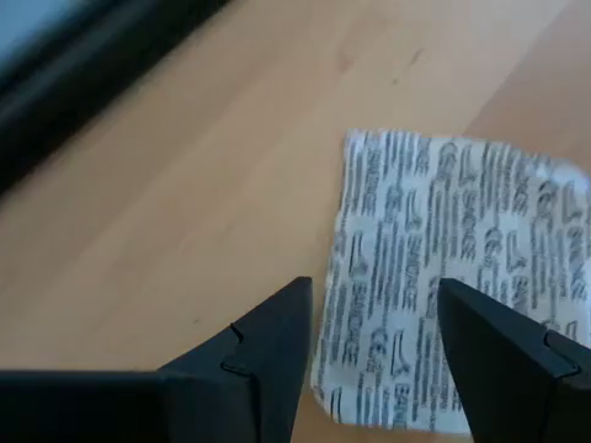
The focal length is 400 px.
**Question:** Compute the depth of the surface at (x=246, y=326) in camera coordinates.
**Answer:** About 7.6 cm.

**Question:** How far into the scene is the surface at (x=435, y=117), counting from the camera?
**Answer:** About 13.2 cm.

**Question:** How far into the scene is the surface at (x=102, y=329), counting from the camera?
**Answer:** About 11.7 cm.

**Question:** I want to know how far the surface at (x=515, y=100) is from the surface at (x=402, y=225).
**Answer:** About 6.4 cm.

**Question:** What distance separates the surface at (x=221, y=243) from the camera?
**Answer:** About 12.3 cm.

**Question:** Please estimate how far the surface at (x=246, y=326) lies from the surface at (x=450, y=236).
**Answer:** About 7.3 cm.

